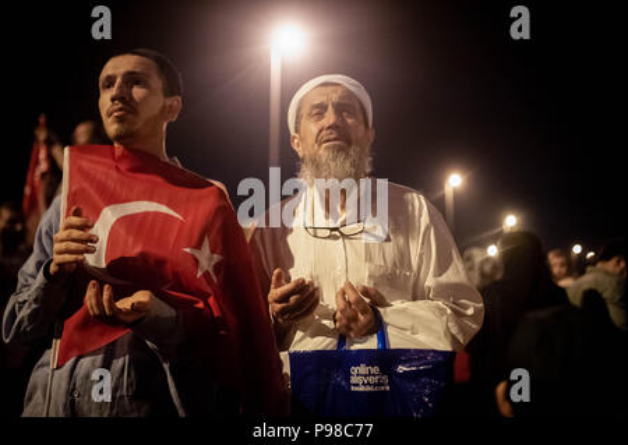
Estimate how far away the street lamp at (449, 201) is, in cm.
249.4
